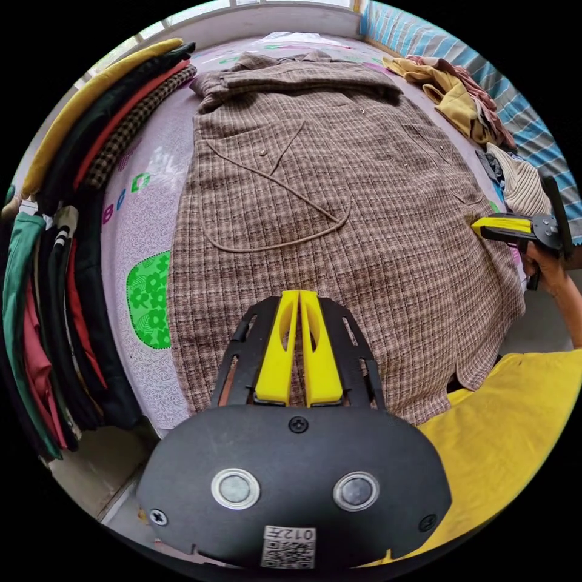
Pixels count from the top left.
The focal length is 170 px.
1. Determine whether the spot at [321, 175] is positioned at a distance of less than 300mm from the camera.
1. No
2. Yes
2.
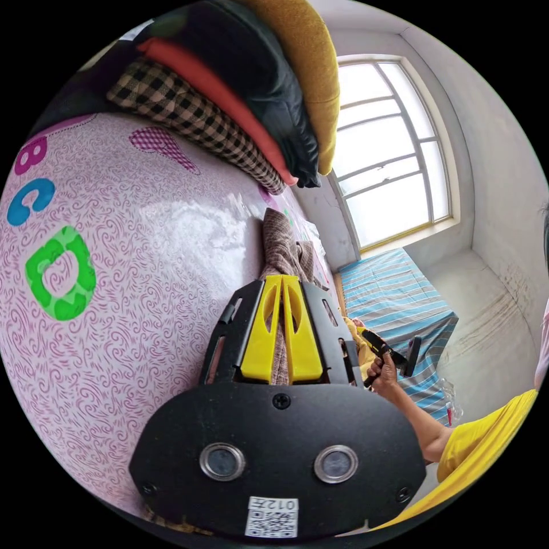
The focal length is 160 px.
2. Determine whether the spot at [225, 359] is positioned at a distance of less than 32mm from the camera.
1. No
2. Yes
1.
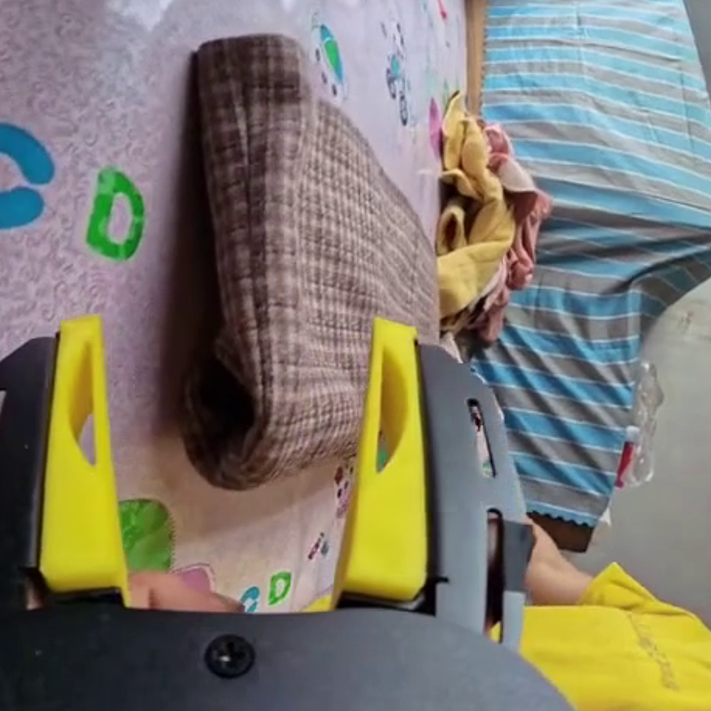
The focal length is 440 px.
3. Determine whether the spot at [340, 183] is positioned at a distance of less than 100mm from the camera.
1. Yes
2. No
2.
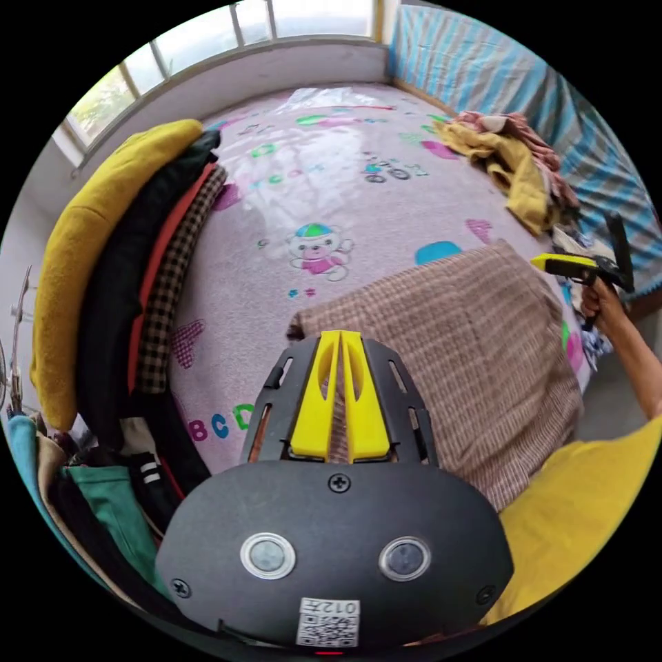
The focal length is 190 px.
4. Determine whether the spot at [230, 319] is positioned at a distance of less than 600mm from the camera.
1. No
2. Yes
2.
